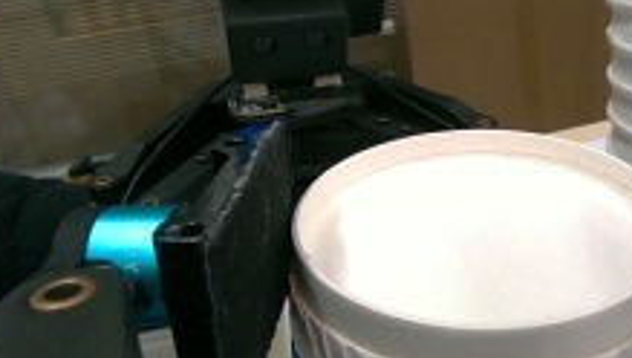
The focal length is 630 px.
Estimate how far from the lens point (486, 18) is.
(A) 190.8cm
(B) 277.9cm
(A)
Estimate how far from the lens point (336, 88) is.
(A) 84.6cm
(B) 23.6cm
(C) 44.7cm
(B)
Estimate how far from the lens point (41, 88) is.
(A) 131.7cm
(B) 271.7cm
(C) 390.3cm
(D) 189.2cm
(B)
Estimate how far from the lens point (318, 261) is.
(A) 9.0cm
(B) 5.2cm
(A)
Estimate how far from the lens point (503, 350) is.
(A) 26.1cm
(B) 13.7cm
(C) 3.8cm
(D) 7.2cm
(D)
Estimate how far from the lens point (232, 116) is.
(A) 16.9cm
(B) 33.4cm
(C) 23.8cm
(C)
